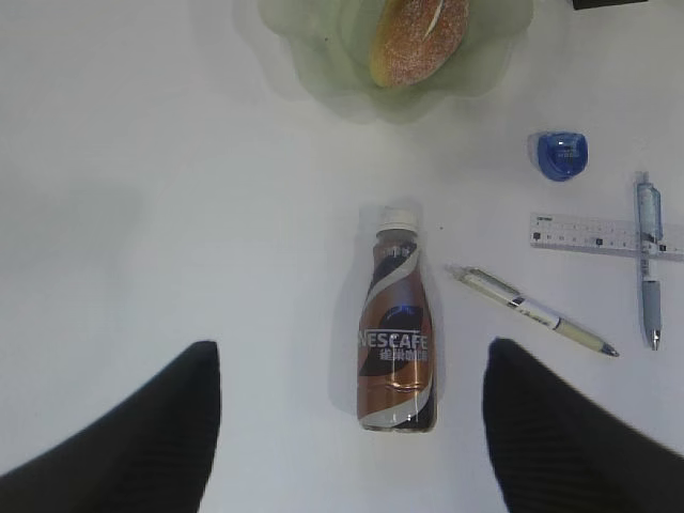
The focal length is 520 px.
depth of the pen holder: Not in view.
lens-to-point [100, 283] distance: 43.3cm.
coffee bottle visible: Yep.
